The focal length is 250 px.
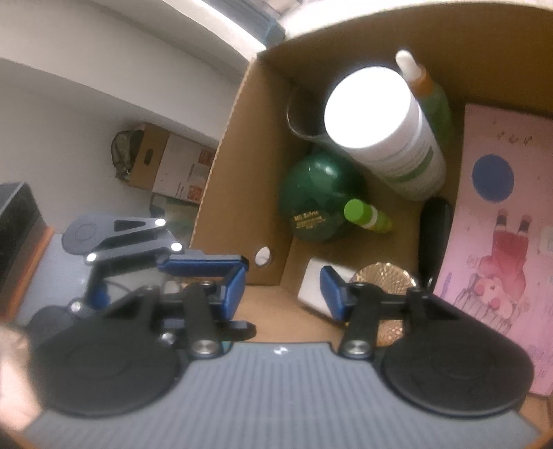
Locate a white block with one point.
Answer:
[313,283]

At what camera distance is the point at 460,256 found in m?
0.155

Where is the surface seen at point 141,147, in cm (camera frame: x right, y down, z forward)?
(-65.9, -28.5, 102.5)

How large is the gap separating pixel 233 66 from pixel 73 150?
3.323ft

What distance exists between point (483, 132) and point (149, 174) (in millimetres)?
1229

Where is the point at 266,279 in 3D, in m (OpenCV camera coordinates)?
(-0.019, 0.076, 0.271)

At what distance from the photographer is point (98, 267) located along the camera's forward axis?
0.483 ft

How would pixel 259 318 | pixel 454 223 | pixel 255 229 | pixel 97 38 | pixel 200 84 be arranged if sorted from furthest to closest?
pixel 200 84 → pixel 97 38 → pixel 255 229 → pixel 259 318 → pixel 454 223

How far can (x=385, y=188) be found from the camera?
8.66 inches

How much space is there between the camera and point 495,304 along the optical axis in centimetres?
12.7

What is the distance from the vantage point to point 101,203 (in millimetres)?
1252

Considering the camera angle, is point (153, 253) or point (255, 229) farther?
point (255, 229)

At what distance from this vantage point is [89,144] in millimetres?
1095

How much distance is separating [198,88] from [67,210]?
3.506ft

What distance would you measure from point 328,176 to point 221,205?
9.4 centimetres

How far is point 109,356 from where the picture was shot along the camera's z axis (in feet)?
0.150

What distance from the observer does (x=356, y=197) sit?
0.691ft

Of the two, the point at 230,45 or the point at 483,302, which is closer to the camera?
the point at 483,302
